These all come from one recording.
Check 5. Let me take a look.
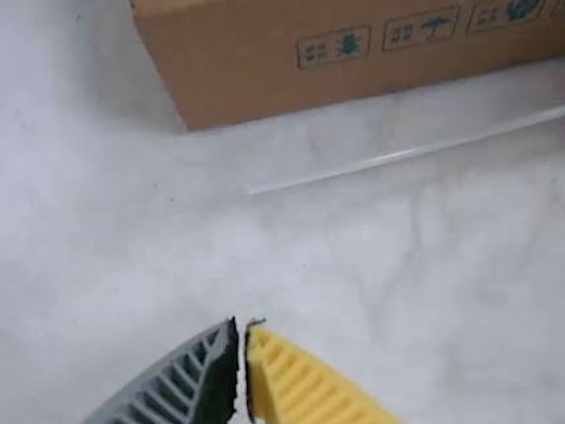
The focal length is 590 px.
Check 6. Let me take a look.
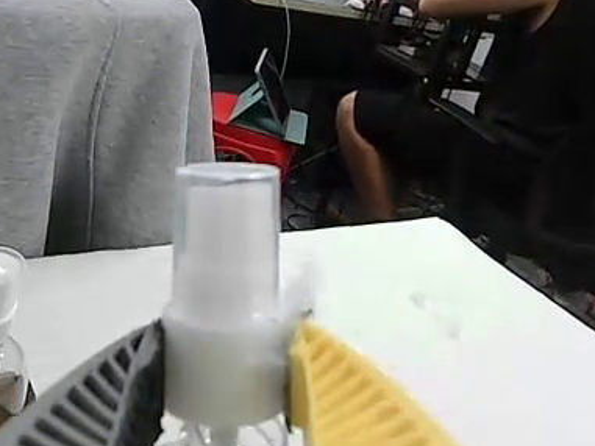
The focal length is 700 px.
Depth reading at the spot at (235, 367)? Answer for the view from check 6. 119 mm.
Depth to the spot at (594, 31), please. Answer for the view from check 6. 1440 mm.
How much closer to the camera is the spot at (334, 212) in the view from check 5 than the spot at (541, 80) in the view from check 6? 1286 mm.
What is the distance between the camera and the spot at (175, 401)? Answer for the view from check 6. 122 mm.
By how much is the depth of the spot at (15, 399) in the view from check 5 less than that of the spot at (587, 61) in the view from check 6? 1246 mm.
